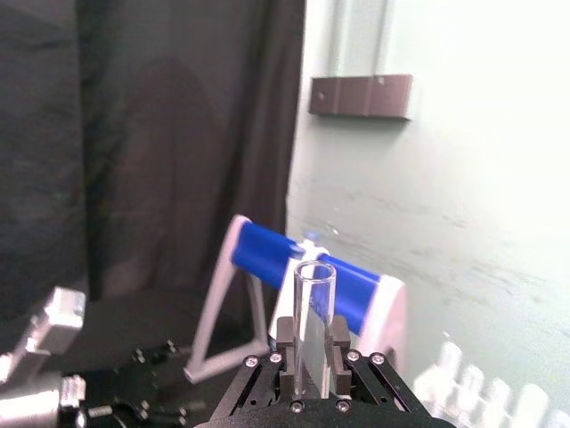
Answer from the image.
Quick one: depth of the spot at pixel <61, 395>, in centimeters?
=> 36.0 centimeters
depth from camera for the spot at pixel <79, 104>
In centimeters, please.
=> 65.0 centimeters
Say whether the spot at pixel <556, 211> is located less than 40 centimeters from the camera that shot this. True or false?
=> false
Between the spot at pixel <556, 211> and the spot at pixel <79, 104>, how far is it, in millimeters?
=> 869 millimeters
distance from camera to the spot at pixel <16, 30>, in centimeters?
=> 56.0 centimeters
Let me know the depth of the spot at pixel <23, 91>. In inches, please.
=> 23.2 inches
